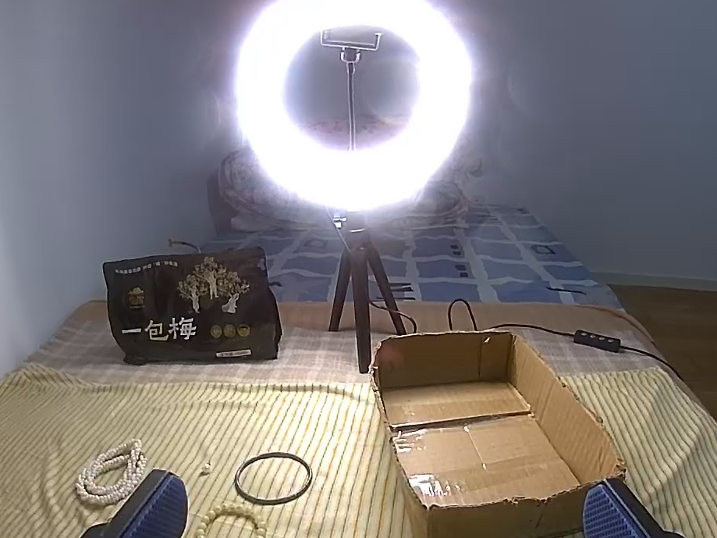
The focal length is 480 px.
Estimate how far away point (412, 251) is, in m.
1.156
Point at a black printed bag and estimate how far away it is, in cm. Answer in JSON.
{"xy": [184, 308], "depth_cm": 59.8}
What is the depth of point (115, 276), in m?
0.577
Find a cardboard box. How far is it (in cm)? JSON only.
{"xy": [501, 455], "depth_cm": 43.6}
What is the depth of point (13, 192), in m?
0.566
